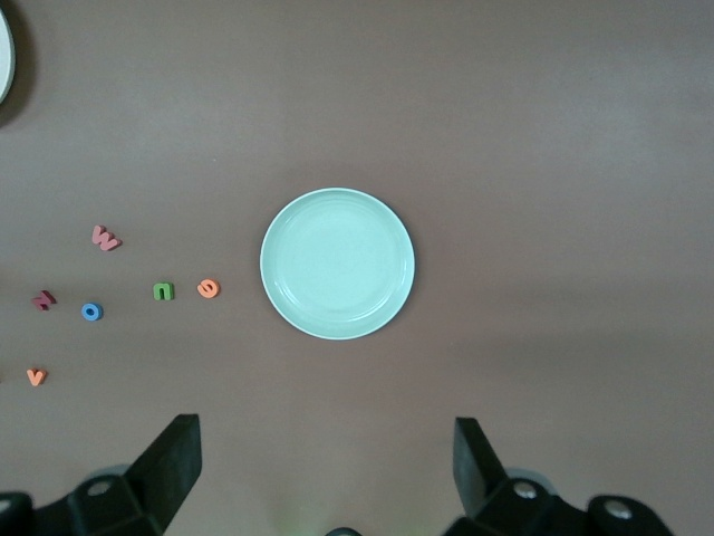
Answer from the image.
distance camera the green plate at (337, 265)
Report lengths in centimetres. 57.6 cm
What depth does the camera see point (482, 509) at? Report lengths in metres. 0.101 m
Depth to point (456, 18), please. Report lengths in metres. 0.516 m
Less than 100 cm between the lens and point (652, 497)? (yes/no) yes
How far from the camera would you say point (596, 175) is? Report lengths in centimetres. 54.4 cm
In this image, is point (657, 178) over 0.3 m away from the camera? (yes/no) yes
